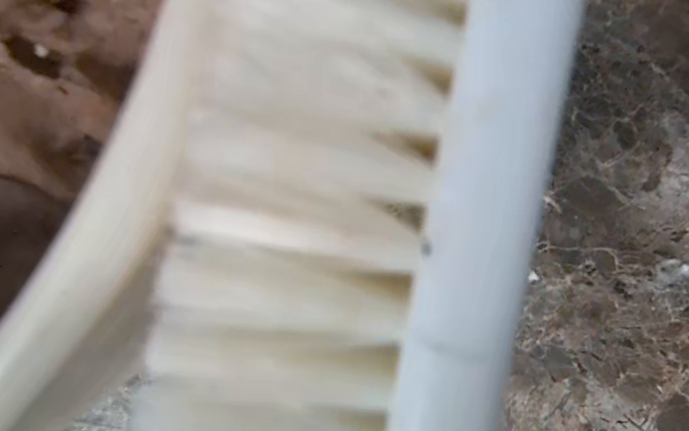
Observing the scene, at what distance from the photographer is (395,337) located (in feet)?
0.234

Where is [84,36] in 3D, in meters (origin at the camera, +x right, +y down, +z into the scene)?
(-0.048, -0.032, 0.121)

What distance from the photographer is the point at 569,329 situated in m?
0.225

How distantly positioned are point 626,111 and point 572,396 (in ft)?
0.349

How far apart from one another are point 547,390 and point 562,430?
1.6 cm

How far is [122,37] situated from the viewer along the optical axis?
0.395 feet

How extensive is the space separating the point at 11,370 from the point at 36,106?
0.074 meters

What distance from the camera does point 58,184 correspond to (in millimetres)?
126

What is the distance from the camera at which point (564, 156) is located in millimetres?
222

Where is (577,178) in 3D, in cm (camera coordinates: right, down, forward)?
(9.1, -1.3, 22.1)

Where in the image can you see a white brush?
(476, 124)

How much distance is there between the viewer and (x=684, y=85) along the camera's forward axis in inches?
8.43

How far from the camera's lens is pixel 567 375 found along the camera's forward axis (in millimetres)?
226

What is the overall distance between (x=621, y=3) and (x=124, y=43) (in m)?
0.181

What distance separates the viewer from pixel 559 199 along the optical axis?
0.732 ft
